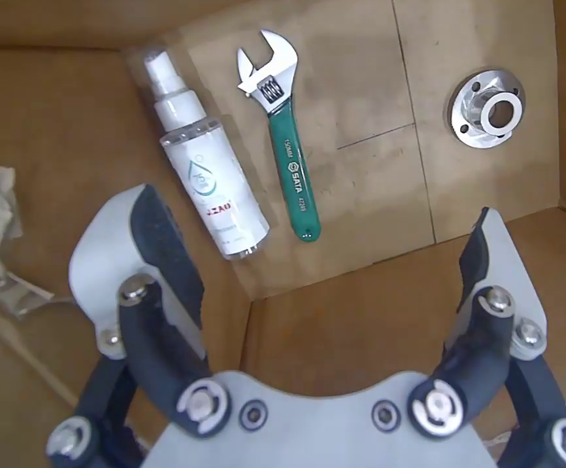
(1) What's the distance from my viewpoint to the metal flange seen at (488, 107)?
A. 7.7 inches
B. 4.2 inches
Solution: A.
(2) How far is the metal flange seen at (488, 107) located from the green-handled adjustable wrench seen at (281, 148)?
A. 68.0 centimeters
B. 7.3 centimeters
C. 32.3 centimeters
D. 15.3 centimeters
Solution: D.
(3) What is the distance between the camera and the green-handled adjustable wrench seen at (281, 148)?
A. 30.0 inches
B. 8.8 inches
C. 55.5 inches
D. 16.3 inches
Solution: B.
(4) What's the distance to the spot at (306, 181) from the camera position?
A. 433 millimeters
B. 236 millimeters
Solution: B.
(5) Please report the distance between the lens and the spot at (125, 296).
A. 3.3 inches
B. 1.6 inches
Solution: A.
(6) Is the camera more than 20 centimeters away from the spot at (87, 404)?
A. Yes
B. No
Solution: B.
